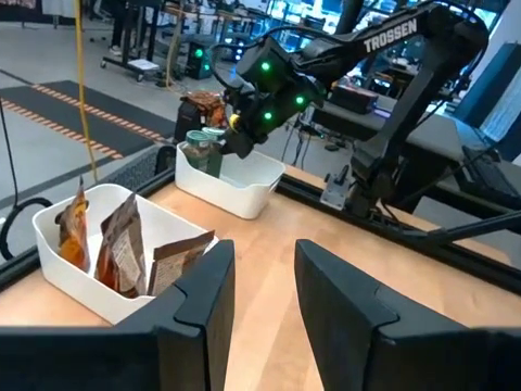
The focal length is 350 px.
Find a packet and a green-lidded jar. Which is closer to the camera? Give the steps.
Packet: pixel (119, 273), depth ≈ 36.6 cm
Green-lidded jar: pixel (199, 140), depth ≈ 65.0 cm
Comparison: 36.6 < 65.0
Closer: packet
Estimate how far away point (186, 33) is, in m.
4.90
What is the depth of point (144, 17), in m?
4.72
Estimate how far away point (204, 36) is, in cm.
485.9
